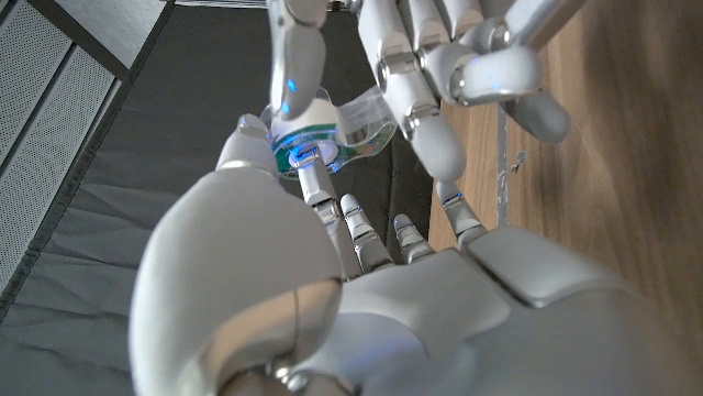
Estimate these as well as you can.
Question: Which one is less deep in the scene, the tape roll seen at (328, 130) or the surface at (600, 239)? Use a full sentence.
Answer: When the tape roll seen at (328, 130) and the surface at (600, 239) are compared by distance to the camera, the closer is the tape roll seen at (328, 130).

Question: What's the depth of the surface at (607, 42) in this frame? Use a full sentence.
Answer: Relative to the camera, the surface at (607, 42) sits at a depth of 16.7 cm.

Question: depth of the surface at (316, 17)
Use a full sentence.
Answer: Judging by eye, the surface at (316, 17) is 10.7 cm from the camera.

